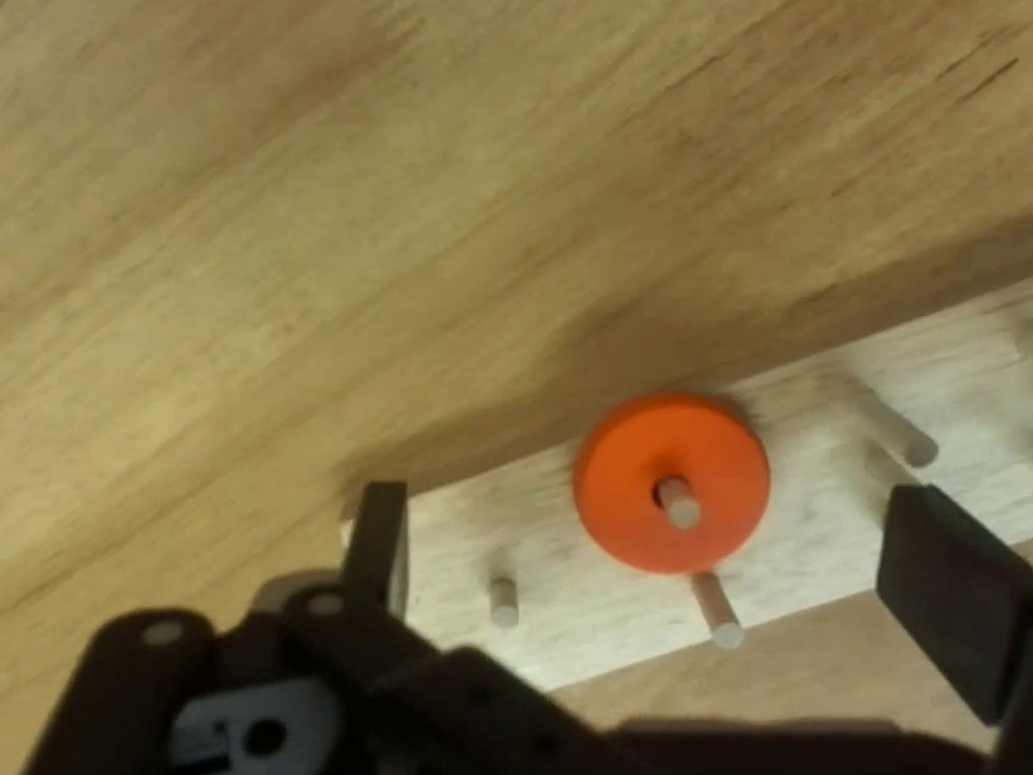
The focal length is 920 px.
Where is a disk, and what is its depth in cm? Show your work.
Position in the image: (618, 483)
Edges: (573, 483), (769, 483)
Span in pixels = 769 - 573 = 196 px
Real span ≈ 3.9 cm
Distance = focal length · real span / span in pixels = 920 · 3.9 / 196 = 18.3 cm
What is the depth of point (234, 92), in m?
0.176
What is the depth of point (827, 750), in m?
0.093
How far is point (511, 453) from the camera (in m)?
0.198
